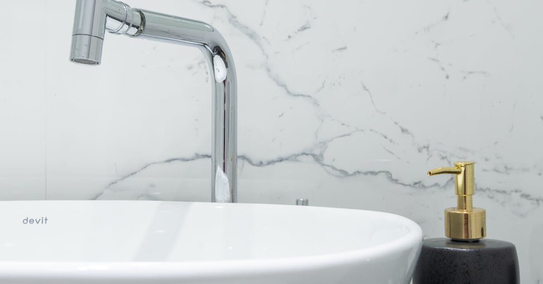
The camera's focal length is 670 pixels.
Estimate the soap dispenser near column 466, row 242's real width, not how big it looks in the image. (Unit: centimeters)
7.5
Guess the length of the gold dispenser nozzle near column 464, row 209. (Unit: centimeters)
6.6
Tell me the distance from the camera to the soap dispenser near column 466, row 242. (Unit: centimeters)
55.3
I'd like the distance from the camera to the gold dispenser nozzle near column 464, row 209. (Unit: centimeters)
56.2
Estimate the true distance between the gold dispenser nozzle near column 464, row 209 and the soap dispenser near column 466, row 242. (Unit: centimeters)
2.8
